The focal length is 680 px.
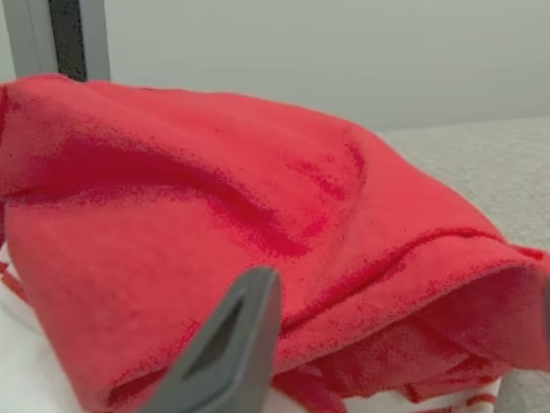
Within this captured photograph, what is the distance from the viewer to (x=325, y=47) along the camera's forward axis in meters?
0.692

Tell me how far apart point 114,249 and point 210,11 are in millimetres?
495

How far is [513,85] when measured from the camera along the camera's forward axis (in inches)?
31.44

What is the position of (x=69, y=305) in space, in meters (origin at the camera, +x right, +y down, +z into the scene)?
(-0.050, 0.025, 0.178)

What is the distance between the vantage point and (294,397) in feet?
0.580

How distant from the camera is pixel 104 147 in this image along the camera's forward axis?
0.184m

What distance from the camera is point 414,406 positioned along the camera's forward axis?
0.201 m

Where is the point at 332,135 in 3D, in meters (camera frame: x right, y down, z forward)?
(0.017, -0.021, 0.199)

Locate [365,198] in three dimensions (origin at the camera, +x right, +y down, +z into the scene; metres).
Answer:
(0.022, -0.002, 0.163)

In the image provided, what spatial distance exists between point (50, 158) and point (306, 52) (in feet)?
1.724

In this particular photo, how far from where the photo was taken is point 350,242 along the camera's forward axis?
0.499ft

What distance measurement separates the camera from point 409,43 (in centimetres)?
71.9

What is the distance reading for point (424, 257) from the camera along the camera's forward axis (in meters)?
0.141

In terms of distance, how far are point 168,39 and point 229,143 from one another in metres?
0.476

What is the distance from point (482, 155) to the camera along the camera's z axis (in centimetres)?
38.4
